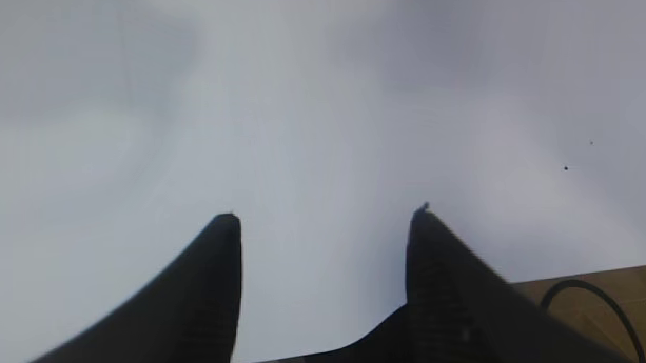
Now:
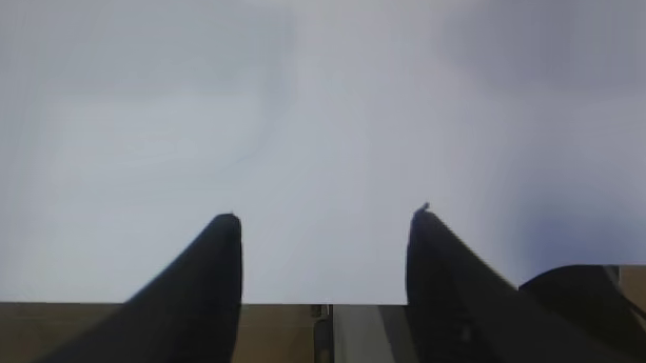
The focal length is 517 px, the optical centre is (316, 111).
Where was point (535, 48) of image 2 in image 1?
[386, 93]
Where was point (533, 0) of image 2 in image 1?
[380, 47]
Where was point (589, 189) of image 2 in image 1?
[446, 222]
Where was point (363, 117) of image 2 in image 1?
[222, 174]
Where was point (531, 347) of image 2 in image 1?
on the gripper
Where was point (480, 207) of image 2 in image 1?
[348, 252]
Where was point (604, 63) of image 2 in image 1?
[449, 102]
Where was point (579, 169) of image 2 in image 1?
[435, 204]
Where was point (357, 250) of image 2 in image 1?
hidden
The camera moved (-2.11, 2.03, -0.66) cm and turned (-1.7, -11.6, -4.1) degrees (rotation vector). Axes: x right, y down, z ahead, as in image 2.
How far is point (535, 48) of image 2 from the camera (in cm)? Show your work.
Match in image 1: (386, 93)
Lens distortion: small
With the camera's turn undone = (386, 93) rotated by (1.7, 11.6, 4.1) degrees = (499, 85)
Disparity in y = 85 − 48 = 37 px
Pixels from centre = 85 − 111 = -26 px
Depth = (focal length × move down − pixels from centre × move ahead) ÷ disparity = (517 × 2.03 − (-26) × (-0.66)) ÷ 37 = (1049.51 − 17.16) ÷ 37 = 1032.35 ÷ 37 = 27.9 cm
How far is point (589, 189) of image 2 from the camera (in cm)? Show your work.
Match in image 1: (446, 222)
Lens distortion: small
With the camera's turn undone = (446, 222) rotated by (1.7, 11.6, 4.1) degrees = (555, 227)
Disparity in y = 227 − 189 = 38 px
Pixels from centre = 227 − 111 = 116 px
Depth = (focal length × move down − pixels from centre × move ahead) ÷ disparity = (517 × 2.03 − 116 × (-0.66)) ÷ 38 = (1049.51 − (-76.56)) ÷ 38 = 1126.07 ÷ 38 = 29.6 cm
